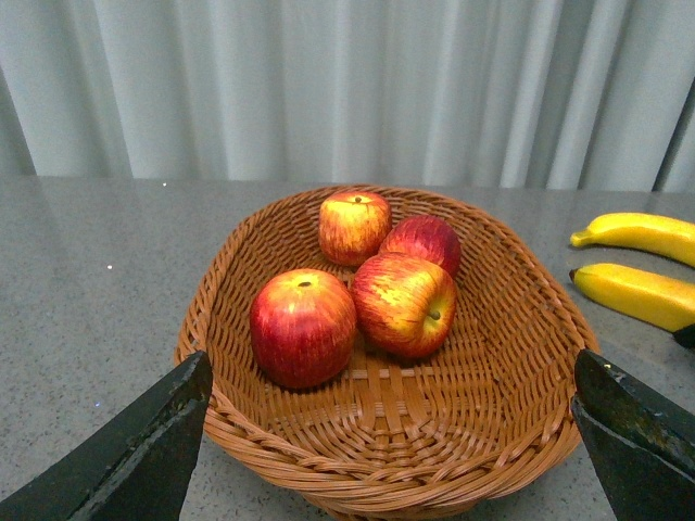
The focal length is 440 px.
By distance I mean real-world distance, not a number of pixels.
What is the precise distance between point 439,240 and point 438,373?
10.3 cm

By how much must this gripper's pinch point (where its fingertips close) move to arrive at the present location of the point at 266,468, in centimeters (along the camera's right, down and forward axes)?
(-3.9, 5.5, 6.2)

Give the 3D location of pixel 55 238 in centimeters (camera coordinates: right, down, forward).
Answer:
(-33.2, -3.3, 49.0)

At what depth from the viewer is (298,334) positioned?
0.249 meters

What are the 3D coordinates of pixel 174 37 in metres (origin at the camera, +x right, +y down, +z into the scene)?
(-0.243, -0.323, 0.604)

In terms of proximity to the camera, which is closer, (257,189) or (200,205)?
(200,205)

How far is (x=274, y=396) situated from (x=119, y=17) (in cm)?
56.7

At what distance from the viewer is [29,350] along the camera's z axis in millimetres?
323

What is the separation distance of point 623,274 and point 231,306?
329 millimetres

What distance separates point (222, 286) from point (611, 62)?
24.38 inches

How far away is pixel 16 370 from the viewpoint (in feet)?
0.999

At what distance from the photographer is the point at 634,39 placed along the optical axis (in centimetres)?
57.8

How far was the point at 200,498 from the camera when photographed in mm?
224

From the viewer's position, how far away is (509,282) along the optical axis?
1.057 feet

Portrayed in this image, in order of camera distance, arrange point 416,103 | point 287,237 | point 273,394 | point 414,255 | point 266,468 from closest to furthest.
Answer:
point 266,468 → point 273,394 → point 414,255 → point 287,237 → point 416,103

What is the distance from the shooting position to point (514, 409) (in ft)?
0.829

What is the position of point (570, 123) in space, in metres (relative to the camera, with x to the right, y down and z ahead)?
(0.322, -0.207, 0.620)

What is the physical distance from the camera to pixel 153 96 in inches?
24.61

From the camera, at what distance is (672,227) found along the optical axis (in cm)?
45.9

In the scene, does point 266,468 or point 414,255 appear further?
point 414,255

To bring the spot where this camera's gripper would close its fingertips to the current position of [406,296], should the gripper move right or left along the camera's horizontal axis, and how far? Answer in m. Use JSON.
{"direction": "right", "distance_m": 0.028}

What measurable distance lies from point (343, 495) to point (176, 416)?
94 mm

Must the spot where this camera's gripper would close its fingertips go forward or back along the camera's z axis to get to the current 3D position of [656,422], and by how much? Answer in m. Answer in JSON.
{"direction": "back", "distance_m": 0.029}

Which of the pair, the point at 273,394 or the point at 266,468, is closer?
the point at 266,468

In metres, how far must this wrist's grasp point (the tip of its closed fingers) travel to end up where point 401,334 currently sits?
0.178

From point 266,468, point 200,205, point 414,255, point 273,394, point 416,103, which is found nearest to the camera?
point 266,468

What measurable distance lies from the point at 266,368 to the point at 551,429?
0.160 meters
